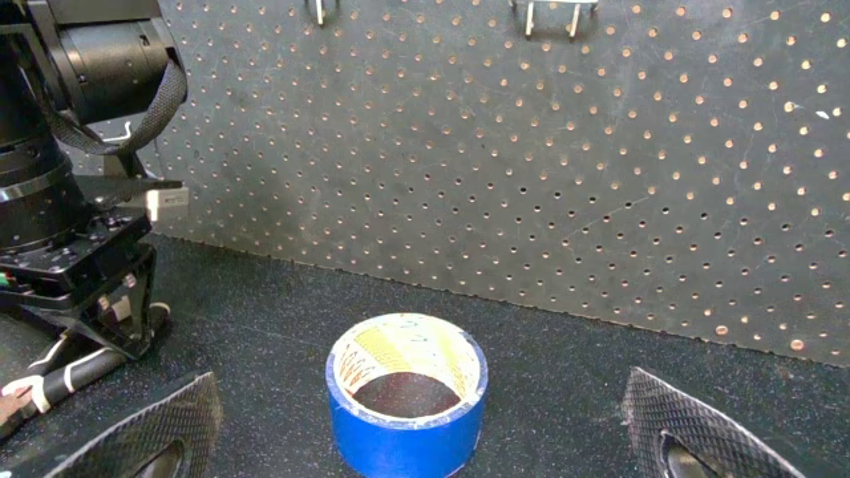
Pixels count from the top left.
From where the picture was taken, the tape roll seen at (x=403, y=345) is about 0.298 meters away.
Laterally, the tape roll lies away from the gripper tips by 0.017 meters left.
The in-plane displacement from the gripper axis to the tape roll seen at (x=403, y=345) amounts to 0.017 meters left and 0.130 meters down.
